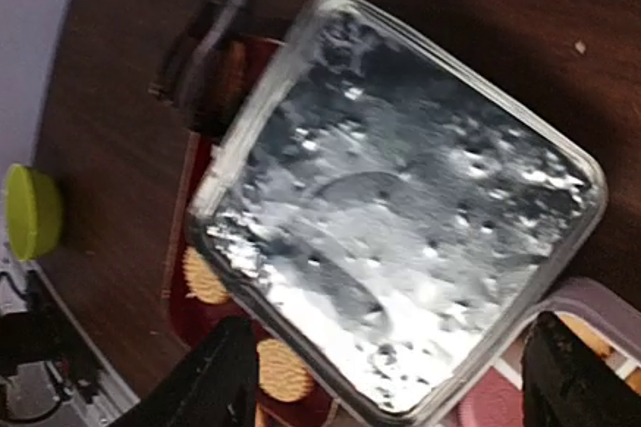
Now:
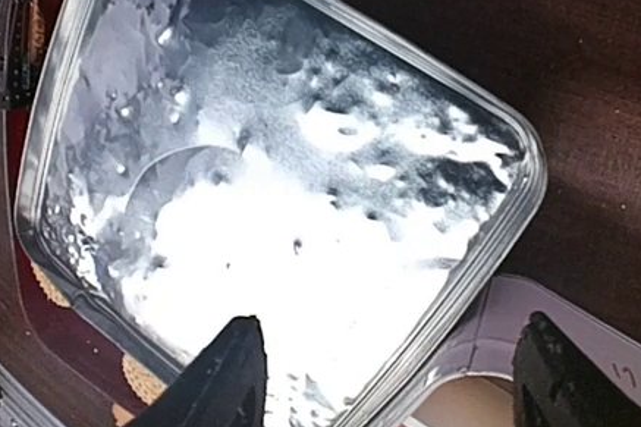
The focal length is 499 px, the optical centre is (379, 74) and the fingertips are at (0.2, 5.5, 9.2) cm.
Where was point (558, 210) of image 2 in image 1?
[615, 227]
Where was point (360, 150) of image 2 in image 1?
[486, 179]
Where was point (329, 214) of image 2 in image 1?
[459, 223]
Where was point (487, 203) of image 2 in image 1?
[567, 217]
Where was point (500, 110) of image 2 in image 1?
[580, 156]
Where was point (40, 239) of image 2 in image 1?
[204, 237]
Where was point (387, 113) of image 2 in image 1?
[507, 155]
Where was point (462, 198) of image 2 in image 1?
[551, 214]
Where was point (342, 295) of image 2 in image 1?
[459, 283]
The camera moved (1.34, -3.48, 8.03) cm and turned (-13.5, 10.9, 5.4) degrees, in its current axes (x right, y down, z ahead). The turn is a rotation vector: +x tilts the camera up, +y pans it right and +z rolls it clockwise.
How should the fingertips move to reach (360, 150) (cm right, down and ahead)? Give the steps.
Match in image 1: (486, 179)
Lens distortion: small
With the camera's turn undone = (486, 179) rotated by (13.5, -10.9, -5.4) degrees = (392, 53)
Disparity in y = 53 - 150 = -97 px
Pixels from centre = 53 - 74 = -21 px
Depth = (focal length × move down - pixels from centre × move ahead) / disparity = (499 × (-3.48) - (-21) × 8.03) / (-97) = (-1736.52 - (-168.63)) / (-97) = -1567.89 / (-97) = 16.2 cm
Right of the camera = (x - centre x) × depth / focal length = (360 - 379) × 16.2 / 499 = -0.6 cm
Down from the camera = (y - centre y) × depth / focal length = (150 - 74) × 16.2 / 499 = 2.5 cm
Offset = (right, down, depth) - fingertips = (-0.6, 2.5, 16.2) - (0.2, 5.5, 9.2) = (-0.8, -3.0, 7.0) cm
Would the fingertips close on that exact spot? no
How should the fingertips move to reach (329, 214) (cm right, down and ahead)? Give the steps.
Match in image 1: (459, 223)
Lens distortion: small
With the camera's turn undone = (459, 223) rotated by (13.5, -10.9, -5.4) degrees = (369, 97)
Disparity in y = 97 - 214 = -117 px
Pixels from centre = 97 - 74 = 23 px
Depth = (focal length × move down - pixels from centre × move ahead) / disparity = (499 × (-3.48) - 23 × 8.03) / (-117) = (-1736.52 - 184.69) / (-117) = -1921.21 / (-117) = 16.4 cm
Right of the camera ≈ -1.7 cm
Down from the camera ≈ 4.8 cm
Offset = (right, down, depth) - fingertips = (-1.7, 4.8, 16.4) - (0.2, 5.5, 9.2) = (-1.9, -0.7, 7.2) cm
Would the fingertips close on that exact spot? no
